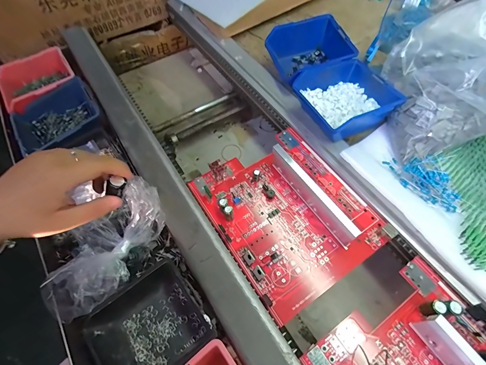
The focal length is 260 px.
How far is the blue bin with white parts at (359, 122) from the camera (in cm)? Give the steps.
Edge pixels: (316, 66), (372, 128)
True span ≈ 13.1 cm
Span in the image = sqrt((372 - 316)^2 + (128 - 66)^2) = 84 px
Distance from the camera = focal length * true span / span in the image = 260 * 13.1 / 84 = 40.5 cm
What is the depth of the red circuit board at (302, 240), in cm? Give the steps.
Edge pixels: (213, 162), (320, 296)
True span ≈ 23.0 cm
Span in the image = sqrt((320 - 213)^2 + (296 - 162)^2) = 171 px
Distance from the camera = focal length * true span / span in the image = 260 * 23.0 / 171 = 35.0 cm
